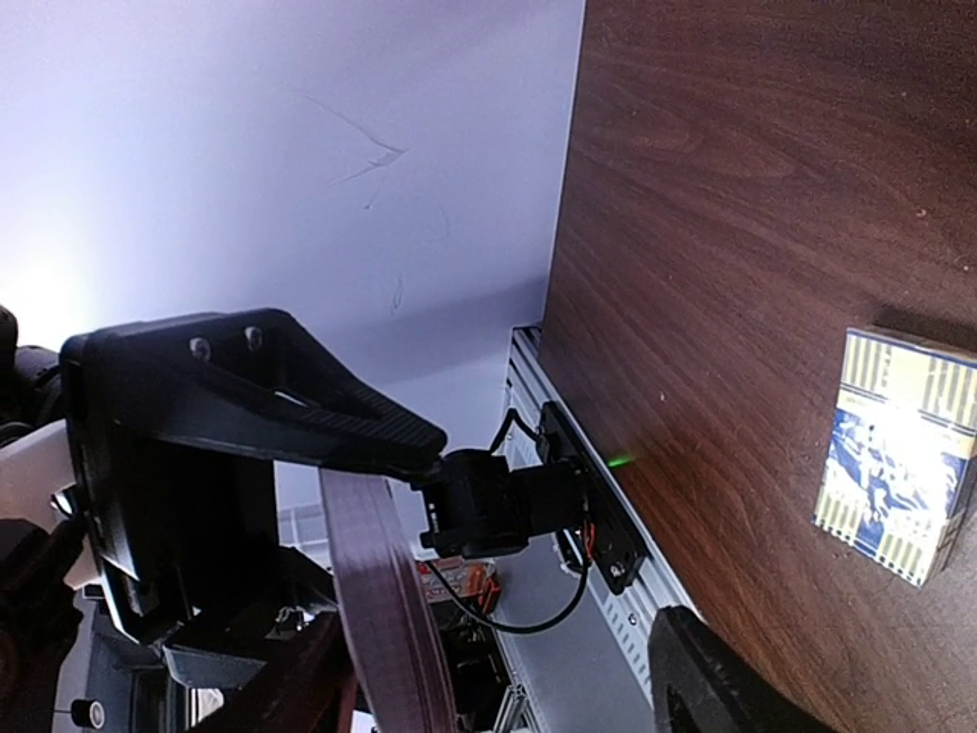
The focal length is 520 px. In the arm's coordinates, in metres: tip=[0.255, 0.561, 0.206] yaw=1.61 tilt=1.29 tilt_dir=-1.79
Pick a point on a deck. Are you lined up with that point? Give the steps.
Deck: pixel (382, 610)
Spot straight below the gripper: (937, 482)
Error right in the image: about 0.008 m (as if seen from straight overhead; perspective puts the point's pixel left of the landing spot)
Error up in the image: about 0.017 m (as if seen from straight overhead; perspective puts the point's pixel below the landing spot)
Image right, in the arm's axes = (cos(yaw), sin(yaw)) = (cos(1.61), sin(1.61)) = (-0.039, 0.999)
Image up, in the arm's axes = (-sin(yaw), cos(yaw)) = (-0.999, -0.039)
Move = error right * image right + error up * image up = 0.008 * (-0.039, 0.999) + 0.017 * (-0.999, -0.039) = (-0.017, 0.007) m
Target = tip + move = (0.255, 0.561) + (-0.017, 0.007) = (0.238, 0.568) m
Length of the move = sqrt((-0.017)^2 + 0.007^2) = 0.018 m
Lined up (within 0.02 m)? 0.018 < 0.02, so yes
